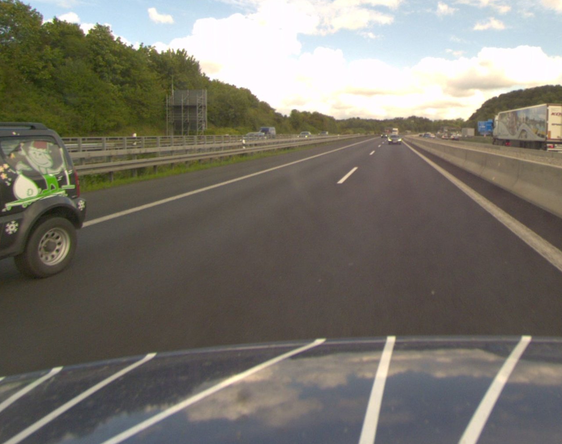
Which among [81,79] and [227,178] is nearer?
[227,178]

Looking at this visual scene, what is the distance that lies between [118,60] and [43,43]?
773cm

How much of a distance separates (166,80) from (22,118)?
28.1m

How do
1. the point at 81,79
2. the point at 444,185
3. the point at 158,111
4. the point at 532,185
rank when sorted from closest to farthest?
1. the point at 532,185
2. the point at 444,185
3. the point at 81,79
4. the point at 158,111

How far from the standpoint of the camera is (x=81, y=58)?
4951 centimetres

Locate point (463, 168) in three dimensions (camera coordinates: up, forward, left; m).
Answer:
(1.96, 14.81, -7.32)

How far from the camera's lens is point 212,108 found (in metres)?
72.3

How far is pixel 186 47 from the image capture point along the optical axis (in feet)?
219

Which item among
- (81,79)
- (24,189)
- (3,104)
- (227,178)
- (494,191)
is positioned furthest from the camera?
(81,79)

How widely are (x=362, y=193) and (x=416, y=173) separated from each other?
197 inches

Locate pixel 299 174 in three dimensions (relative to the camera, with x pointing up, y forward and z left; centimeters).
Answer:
(202, 1737, -91)

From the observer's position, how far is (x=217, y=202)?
36.5ft

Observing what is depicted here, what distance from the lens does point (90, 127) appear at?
149ft

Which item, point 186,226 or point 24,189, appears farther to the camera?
point 186,226

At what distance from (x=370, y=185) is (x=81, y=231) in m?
8.24

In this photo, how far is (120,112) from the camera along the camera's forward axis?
51407 millimetres

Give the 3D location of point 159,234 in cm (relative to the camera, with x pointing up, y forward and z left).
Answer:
(-13, 801, 194)

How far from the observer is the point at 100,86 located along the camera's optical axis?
150 ft

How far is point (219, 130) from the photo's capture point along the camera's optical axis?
74.2 meters

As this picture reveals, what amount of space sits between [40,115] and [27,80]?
26.7ft

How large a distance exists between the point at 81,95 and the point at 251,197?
129 ft

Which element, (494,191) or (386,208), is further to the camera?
(494,191)

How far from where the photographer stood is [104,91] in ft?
153
